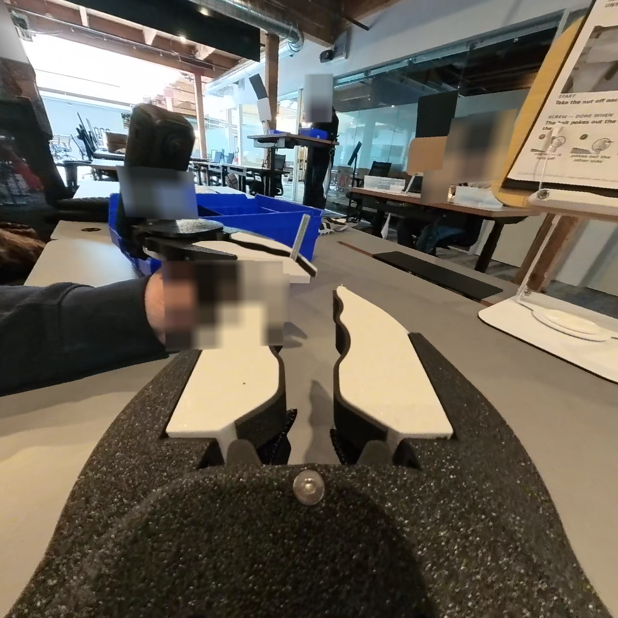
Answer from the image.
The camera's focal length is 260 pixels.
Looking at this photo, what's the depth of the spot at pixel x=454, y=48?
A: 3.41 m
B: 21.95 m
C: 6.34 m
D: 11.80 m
A
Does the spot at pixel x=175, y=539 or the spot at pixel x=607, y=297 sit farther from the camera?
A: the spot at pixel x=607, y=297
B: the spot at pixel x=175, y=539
A
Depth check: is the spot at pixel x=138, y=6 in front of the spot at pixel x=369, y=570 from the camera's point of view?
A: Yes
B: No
B
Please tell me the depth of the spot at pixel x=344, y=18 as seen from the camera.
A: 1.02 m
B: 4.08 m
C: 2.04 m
B
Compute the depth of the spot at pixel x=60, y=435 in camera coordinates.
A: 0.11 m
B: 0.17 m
B
